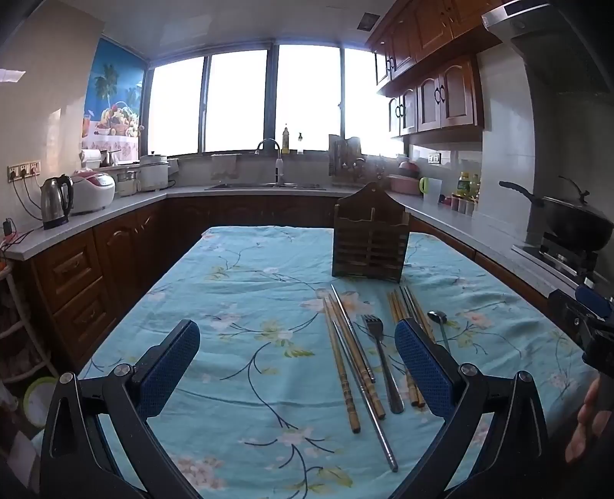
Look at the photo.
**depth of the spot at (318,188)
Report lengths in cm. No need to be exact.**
159 cm

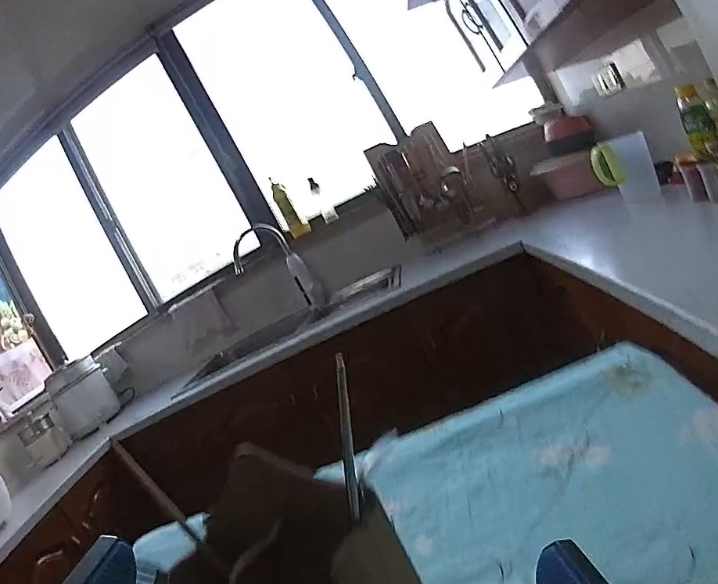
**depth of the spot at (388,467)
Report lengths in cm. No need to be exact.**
53 cm

